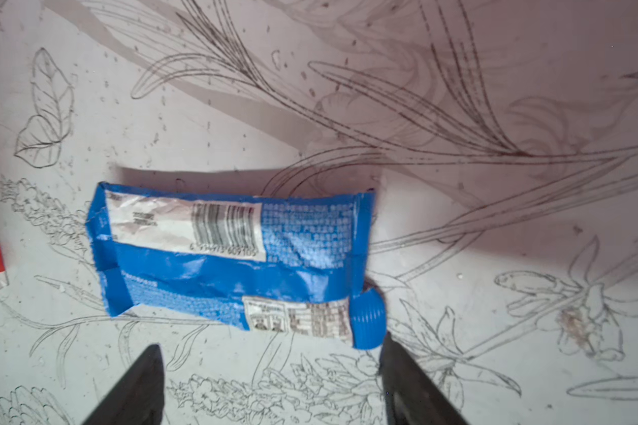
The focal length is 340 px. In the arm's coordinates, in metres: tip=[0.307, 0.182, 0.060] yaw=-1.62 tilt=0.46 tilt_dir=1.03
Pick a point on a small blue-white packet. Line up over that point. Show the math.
Small blue-white packet: pixel (235, 257)
Where the gripper would land: (304, 292)
Error right in the picture: about -0.028 m
Error up in the picture: about 0.007 m
Picture right, in the arm's axes = (cos(yaw), sin(yaw)) = (cos(-1.62), sin(-1.62)) = (-0.049, -0.999)
Picture up, in the arm's axes = (-sin(yaw), cos(yaw)) = (0.999, -0.049)
Move = error right * picture right + error up * picture up = -0.028 * (-0.049, -0.999) + 0.007 * (0.999, -0.049) = (0.008, 0.028) m
Goal = tip + move = (0.307, 0.182) + (0.008, 0.028) = (0.315, 0.210) m
Length of the move = sqrt(0.008^2 + 0.028^2) = 0.029 m
Lined up to begin with (within 0.02 m)? 0.029 >= 0.02, so no
